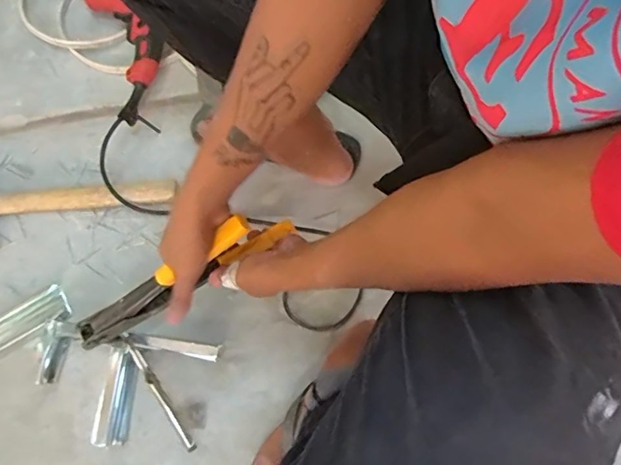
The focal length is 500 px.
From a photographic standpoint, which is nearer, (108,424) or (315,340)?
(108,424)

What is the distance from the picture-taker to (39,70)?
77.0 cm

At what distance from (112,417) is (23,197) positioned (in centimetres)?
35.5

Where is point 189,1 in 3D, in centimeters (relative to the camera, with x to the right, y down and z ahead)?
(-11.3, -21.4, 46.1)

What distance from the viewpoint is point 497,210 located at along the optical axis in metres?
0.278

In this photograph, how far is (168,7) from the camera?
1.508 ft

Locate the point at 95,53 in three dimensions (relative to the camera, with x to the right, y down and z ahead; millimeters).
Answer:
(-336, -280, 769)

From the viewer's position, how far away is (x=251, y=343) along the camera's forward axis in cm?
69.5

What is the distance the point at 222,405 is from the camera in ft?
2.185

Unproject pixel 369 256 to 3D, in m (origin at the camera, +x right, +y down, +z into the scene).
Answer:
(0.044, 0.018, 0.380)

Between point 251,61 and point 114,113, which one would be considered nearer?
point 251,61

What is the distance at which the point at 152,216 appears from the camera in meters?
0.730

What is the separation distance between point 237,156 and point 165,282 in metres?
0.174

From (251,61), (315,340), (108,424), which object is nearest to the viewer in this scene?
(251,61)

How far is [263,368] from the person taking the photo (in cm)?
68.6

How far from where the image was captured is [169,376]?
26.41 inches

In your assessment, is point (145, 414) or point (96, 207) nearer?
point (145, 414)

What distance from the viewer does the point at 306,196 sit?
0.781 m

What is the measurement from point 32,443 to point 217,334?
0.275 m

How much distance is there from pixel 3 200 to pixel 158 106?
26.9cm

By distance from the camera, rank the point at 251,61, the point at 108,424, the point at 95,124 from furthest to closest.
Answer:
the point at 95,124, the point at 108,424, the point at 251,61

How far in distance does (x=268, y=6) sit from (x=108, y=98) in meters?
0.481

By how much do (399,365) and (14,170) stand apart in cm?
70.2
